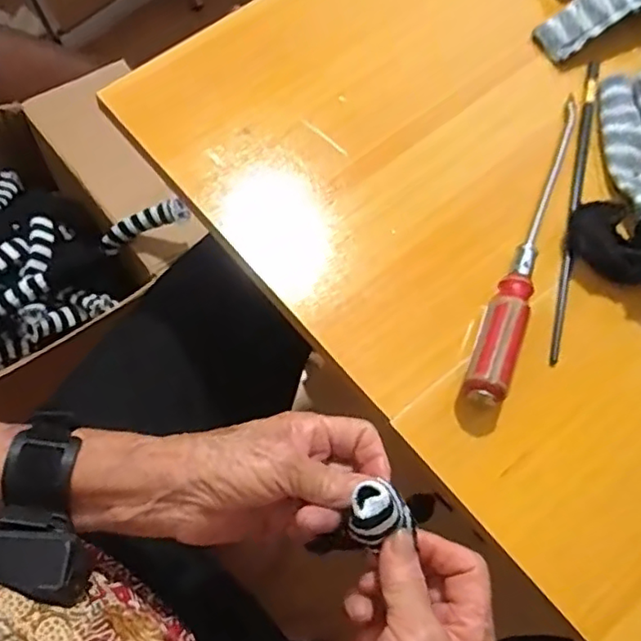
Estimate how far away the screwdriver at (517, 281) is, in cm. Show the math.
Opposite edges: (574, 97), (480, 402)
Actual span parallel to the image plane: about 19.9 cm
Apparent span = sqrt((574 - 480)^2 + (402 - 97)^2) = 319 px
Focal length: about 610 px
Distance = focal length * actual span / apparent span = 610 * 19.9 / 319 = 38.1 cm
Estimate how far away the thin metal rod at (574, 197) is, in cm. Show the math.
Opposite edges: (594, 62), (554, 366)
Actual span parallel to the image plane: about 20.2 cm
Apparent span = sqrt((594 - 554)^2 + (366 - 62)^2) = 307 px
Distance = focal length * actual span / apparent span = 610 * 20.2 / 307 = 40.1 cm
